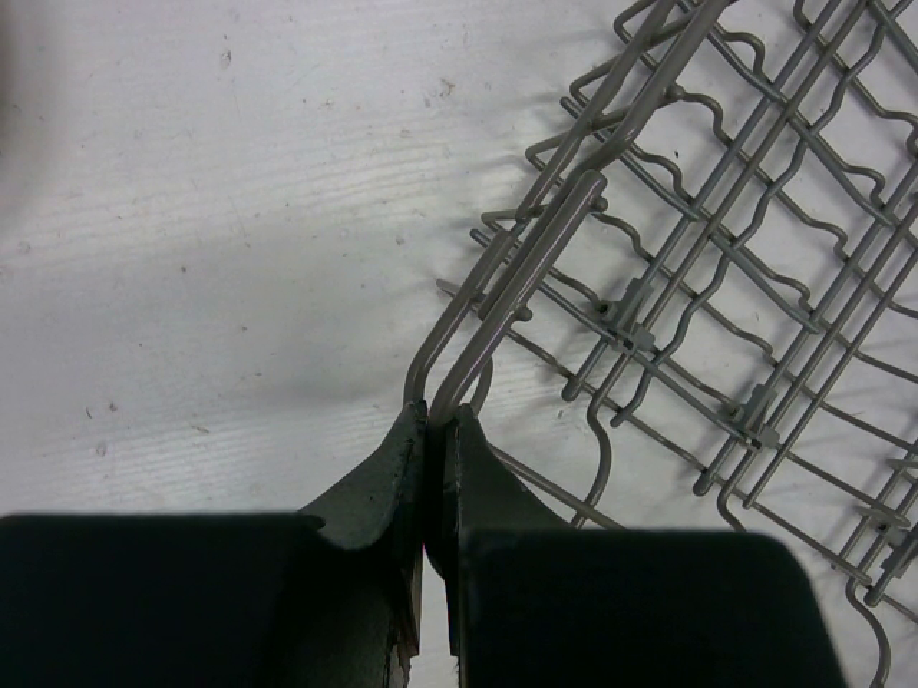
(1) How far would the fingers have to move in a straight line to touch the dish rack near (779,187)?
Options: 0.298 metres | 0.187 metres
Solution: 0.187 metres
